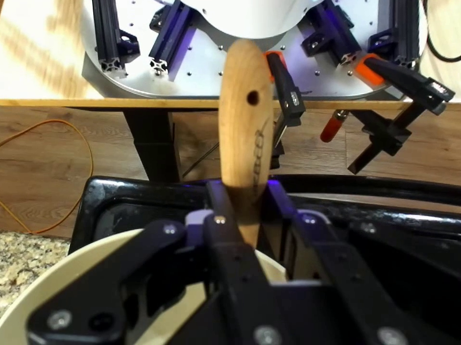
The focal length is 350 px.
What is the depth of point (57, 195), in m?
1.362
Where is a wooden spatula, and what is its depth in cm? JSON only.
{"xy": [246, 96], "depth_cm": 14.9}
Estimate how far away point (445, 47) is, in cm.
46.0
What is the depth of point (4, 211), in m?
1.349
